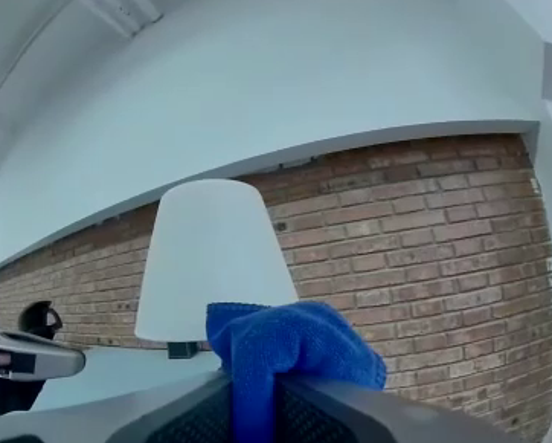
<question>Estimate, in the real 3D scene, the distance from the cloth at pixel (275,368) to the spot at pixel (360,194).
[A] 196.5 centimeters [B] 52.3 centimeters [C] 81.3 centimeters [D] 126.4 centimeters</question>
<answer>C</answer>
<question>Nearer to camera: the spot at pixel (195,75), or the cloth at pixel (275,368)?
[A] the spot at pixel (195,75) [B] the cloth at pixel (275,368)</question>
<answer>B</answer>
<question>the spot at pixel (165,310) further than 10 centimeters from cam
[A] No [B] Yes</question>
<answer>B</answer>
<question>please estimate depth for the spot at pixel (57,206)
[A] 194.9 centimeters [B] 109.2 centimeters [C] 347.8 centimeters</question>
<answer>B</answer>
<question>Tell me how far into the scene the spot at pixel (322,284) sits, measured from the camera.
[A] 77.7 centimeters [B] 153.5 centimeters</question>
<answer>A</answer>
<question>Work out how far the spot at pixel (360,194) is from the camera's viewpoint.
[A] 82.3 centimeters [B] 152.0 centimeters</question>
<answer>A</answer>
